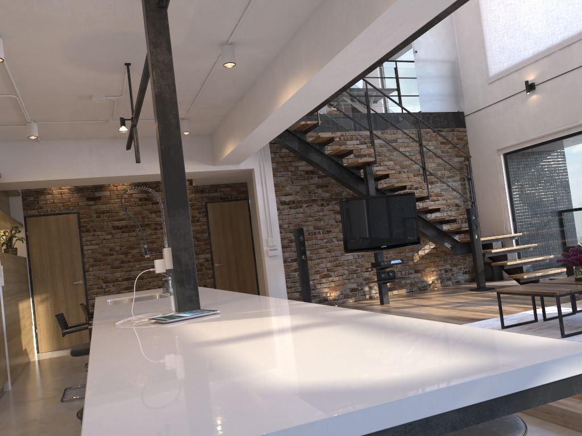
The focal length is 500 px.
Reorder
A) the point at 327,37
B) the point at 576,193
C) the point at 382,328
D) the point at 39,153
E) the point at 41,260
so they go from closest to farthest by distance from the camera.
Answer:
the point at 382,328, the point at 327,37, the point at 39,153, the point at 576,193, the point at 41,260

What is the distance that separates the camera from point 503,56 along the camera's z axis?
7.87m

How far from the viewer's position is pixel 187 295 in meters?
2.27

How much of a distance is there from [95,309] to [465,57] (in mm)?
7780

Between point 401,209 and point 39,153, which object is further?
point 401,209

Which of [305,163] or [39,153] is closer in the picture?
[39,153]

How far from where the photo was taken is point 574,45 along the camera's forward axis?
22.1 ft

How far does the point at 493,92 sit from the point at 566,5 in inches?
64.7

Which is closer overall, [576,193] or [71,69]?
[71,69]

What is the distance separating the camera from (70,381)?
5422 millimetres

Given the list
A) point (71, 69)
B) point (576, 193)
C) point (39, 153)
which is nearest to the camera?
point (71, 69)

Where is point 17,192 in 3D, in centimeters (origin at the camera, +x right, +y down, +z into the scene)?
(-404, -49, 746)

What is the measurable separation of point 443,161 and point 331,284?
246cm

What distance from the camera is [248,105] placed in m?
5.44

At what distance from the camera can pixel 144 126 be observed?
631 centimetres

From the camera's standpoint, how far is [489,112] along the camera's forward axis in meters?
8.28

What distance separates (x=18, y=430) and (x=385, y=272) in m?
4.66

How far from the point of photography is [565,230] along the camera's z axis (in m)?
7.22

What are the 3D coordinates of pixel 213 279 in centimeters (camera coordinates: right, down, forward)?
(-134, 93, 877)

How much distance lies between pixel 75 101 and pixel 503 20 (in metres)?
6.39

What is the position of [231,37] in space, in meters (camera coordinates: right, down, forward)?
(-0.47, -1.50, 3.99)

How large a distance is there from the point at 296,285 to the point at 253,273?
177 cm

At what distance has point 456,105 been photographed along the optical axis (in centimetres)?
869
